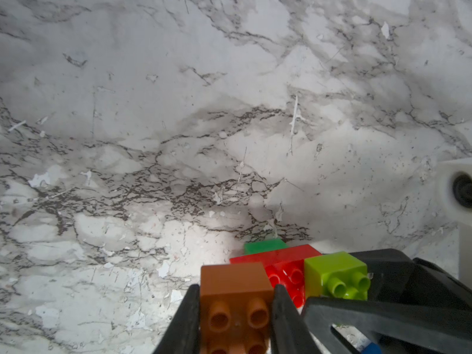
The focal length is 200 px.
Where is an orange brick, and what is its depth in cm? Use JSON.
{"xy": [236, 289], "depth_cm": 7.7}
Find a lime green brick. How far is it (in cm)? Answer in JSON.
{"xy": [334, 272], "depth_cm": 11.4}
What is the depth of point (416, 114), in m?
0.192
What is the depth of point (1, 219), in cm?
13.5
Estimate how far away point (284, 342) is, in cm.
6.4
